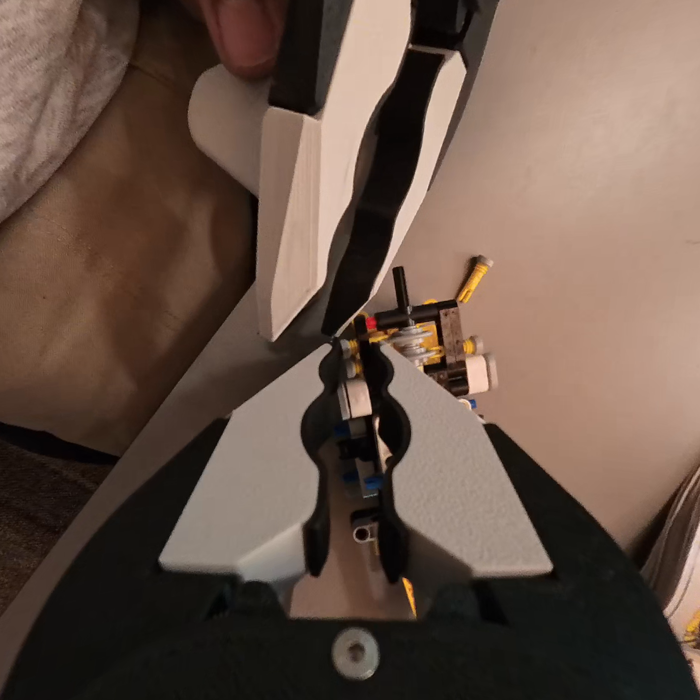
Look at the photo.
Now find how far the spot at [451, 440] is from the spot at [229, 602]. (in mm) -> about 53 mm
How far does the camera sit from the spot at [629, 346]? (in mm) -> about 206 mm
Which is closer to the camera if you compare the spot at [229, 602] and the spot at [131, 469]? -> the spot at [229, 602]
Judging from the image, how far is the spot at [600, 184] from the spot at [109, 290]? (in mm) -> about 241 mm
Please determine how far apart the spot at [629, 346] and the spot at [131, 469] are. (in mm) -> about 257 mm
What's the distance to the spot at [600, 184] from the camera position? (in mm) -> about 189 mm
